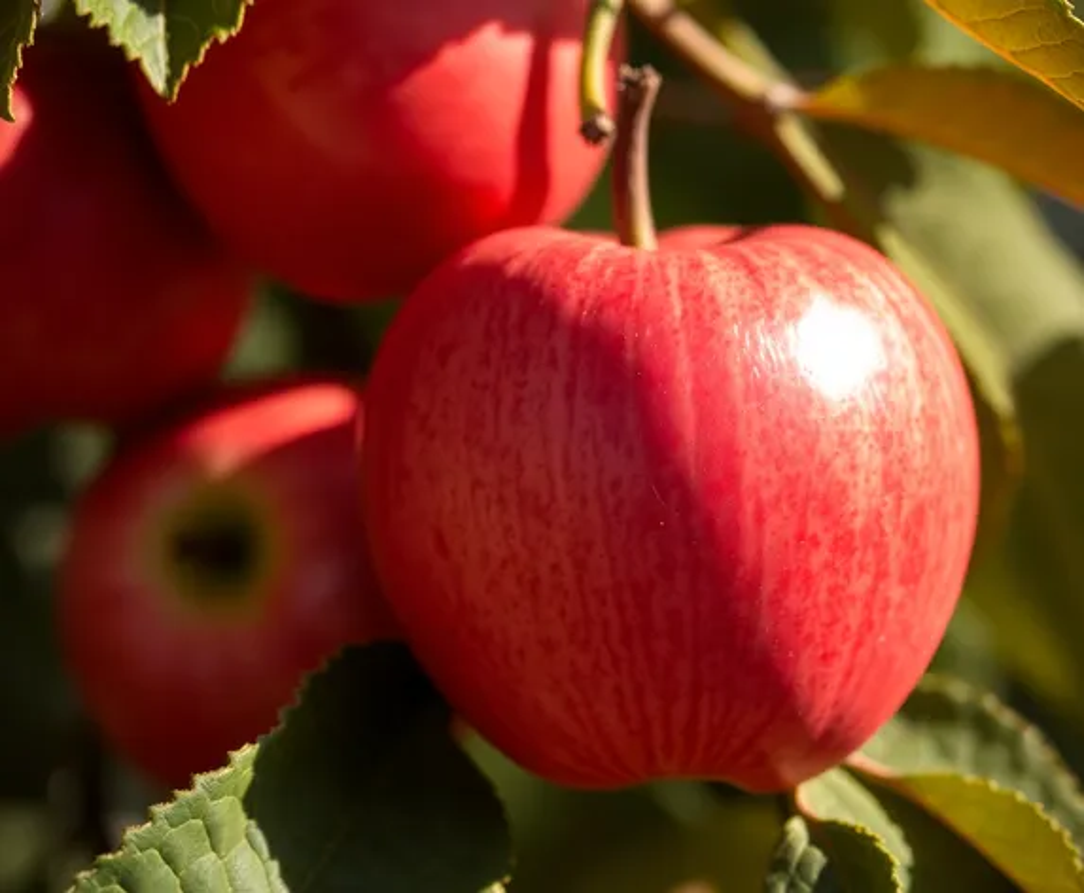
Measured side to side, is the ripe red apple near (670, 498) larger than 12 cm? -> No
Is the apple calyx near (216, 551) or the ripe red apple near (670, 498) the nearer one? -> The closer one is the ripe red apple.
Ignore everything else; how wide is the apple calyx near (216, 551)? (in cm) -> roughly 1.6 cm
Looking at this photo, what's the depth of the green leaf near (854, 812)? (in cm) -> 34.3 cm from the camera.
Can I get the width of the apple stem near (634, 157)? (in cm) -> The apple stem near (634, 157): about 0.4 cm.
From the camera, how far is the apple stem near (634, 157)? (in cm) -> 33.3 cm or so.
